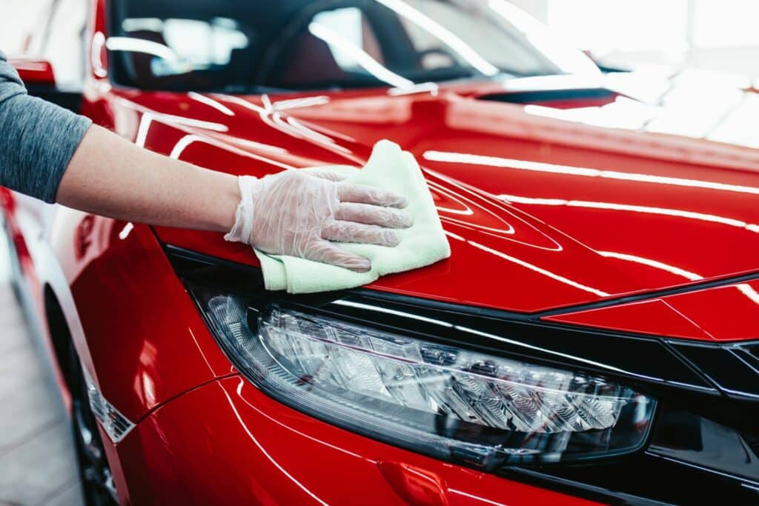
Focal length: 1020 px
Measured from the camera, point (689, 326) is nine hundred sixty millimetres away.
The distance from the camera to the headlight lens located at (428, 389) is one thousand twenty-six millimetres.
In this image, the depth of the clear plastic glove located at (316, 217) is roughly one thousand one hundred twenty millimetres.
